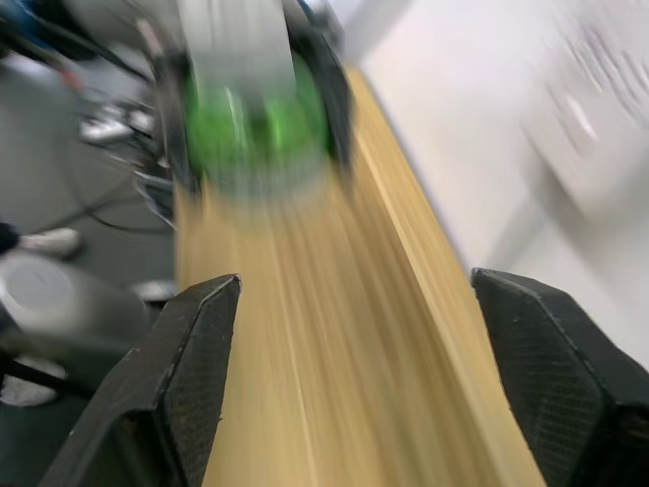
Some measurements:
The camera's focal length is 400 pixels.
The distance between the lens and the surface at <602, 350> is 6.4 centimetres.
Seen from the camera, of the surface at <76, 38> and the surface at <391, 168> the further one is the surface at <391, 168>.
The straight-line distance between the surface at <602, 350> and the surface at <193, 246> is 36.9 centimetres.
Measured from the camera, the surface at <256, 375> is 31.4 centimetres away.
